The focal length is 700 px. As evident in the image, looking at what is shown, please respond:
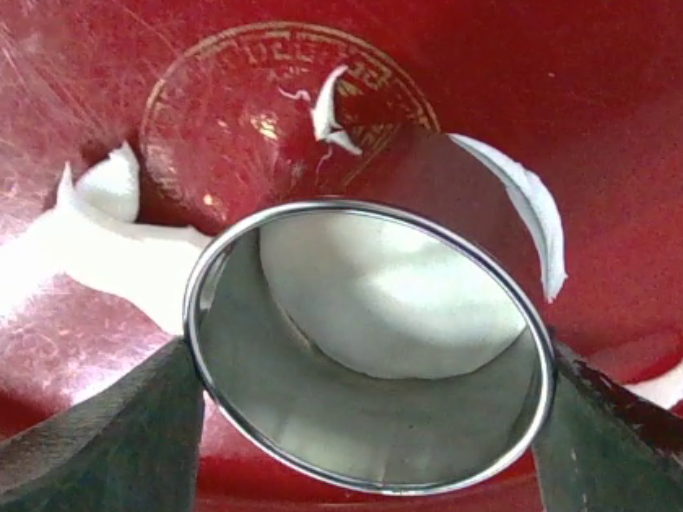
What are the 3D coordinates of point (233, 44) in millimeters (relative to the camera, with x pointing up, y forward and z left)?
(43, 145, 22)

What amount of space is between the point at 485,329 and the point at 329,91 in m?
0.060

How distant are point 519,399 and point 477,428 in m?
0.011

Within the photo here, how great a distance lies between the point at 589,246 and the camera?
17.4 cm

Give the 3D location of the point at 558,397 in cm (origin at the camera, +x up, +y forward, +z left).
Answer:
(-2.5, 12.0, -3.8)

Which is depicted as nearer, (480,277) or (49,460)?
(49,460)

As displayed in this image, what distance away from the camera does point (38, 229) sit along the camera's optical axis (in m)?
0.175

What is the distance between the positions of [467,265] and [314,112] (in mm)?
47

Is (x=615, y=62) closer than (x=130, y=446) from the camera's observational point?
No

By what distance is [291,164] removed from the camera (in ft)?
0.532

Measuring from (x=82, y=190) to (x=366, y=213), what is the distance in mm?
86

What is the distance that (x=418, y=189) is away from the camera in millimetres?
116

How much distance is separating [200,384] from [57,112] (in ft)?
0.229

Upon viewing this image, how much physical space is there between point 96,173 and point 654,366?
162 millimetres

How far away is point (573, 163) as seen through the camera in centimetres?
15.9

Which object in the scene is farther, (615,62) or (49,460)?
(615,62)

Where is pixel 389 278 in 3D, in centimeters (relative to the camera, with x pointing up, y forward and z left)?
(-0.5, 14.7, -1.0)

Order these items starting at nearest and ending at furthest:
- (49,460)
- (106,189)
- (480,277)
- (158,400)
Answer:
(49,460) < (158,400) < (480,277) < (106,189)

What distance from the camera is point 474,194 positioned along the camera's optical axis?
4.83 inches

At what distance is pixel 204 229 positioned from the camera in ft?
0.579

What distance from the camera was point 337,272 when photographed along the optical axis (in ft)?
0.489

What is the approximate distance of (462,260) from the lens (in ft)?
0.460

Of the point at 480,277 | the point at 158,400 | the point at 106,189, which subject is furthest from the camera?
the point at 106,189
